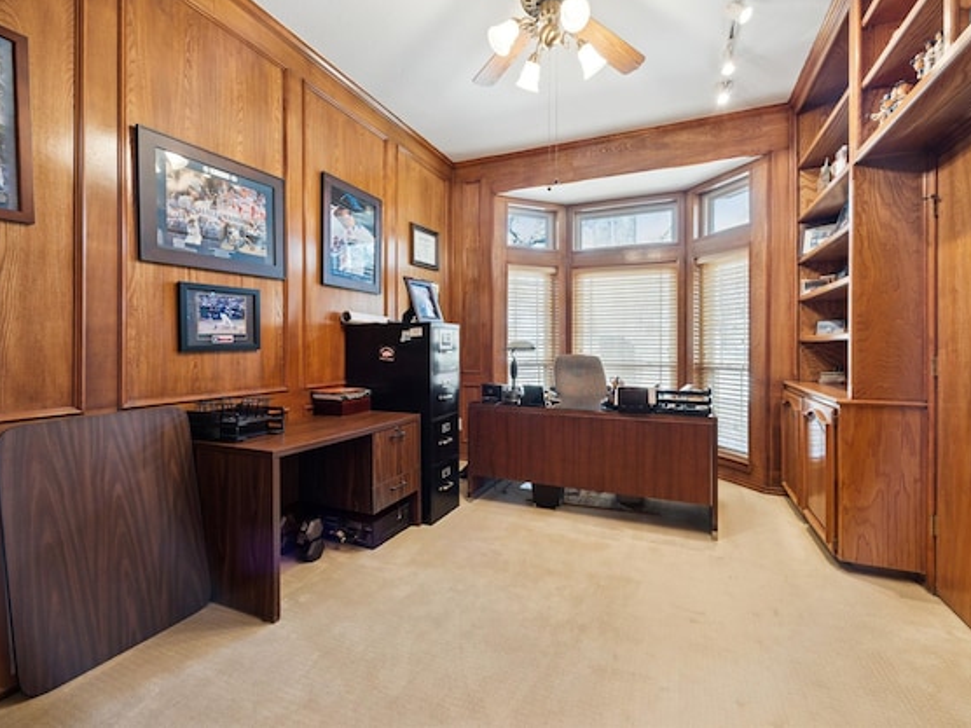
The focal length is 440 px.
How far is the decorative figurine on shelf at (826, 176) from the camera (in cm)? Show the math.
Endpoints: (828, 157), (824, 189)
Real span ~ 23.9 cm
Apparent span = sqrt((828 - 824)**2 + (189 - 157)**2) = 32 px
Distance = focal length * real span / apparent span = 440 * 23.9 / 32 = 328.6 cm
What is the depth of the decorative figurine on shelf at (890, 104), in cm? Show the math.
Endpoints: (906, 81), (873, 122)
Real span ~ 26.2 cm
Apparent span = sqrt((906 - 873)**2 + (122 - 81)**2) = 53 px
Distance = focal length * real span / apparent span = 440 * 26.2 / 53 = 217.5 cm
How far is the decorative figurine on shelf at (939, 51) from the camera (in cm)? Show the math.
Endpoints: (944, 34), (932, 64)
Real span ~ 12.8 cm
Apparent span = sqrt((944 - 932)**2 + (64 - 34)**2) = 32 px
Distance = focal length * real span / apparent span = 440 * 12.8 / 32 = 176.0 cm
